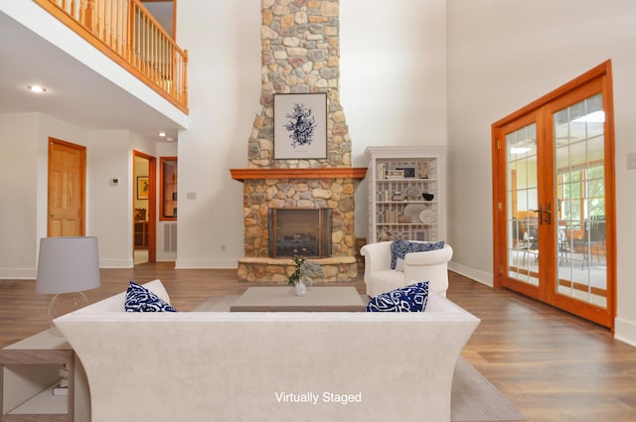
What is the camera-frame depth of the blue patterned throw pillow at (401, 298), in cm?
151.0
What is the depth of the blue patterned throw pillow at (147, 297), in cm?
148.3
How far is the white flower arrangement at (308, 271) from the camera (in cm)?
298.6
